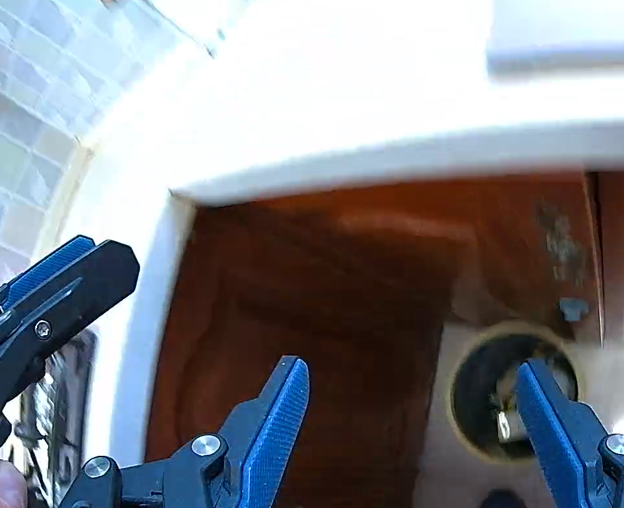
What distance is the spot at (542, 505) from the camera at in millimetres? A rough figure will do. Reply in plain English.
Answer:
Looks like 646 mm.
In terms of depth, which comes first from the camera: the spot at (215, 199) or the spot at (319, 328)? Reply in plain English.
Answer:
Pretty sure it's the spot at (215, 199).
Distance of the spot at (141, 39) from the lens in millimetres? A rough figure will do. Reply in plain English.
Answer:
The spot at (141, 39) sits about 439 mm away.
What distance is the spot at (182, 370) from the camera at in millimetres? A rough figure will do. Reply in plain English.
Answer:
It's 389 mm away.
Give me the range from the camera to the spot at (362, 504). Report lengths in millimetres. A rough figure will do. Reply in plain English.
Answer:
Roughly 655 mm.
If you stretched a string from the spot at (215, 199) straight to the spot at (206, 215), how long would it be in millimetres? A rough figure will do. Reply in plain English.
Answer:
Best guess: 62 mm.
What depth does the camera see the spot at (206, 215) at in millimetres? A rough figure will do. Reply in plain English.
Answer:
Around 407 mm.
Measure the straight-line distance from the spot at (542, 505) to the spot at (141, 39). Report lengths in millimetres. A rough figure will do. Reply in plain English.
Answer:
Approximately 1114 mm.
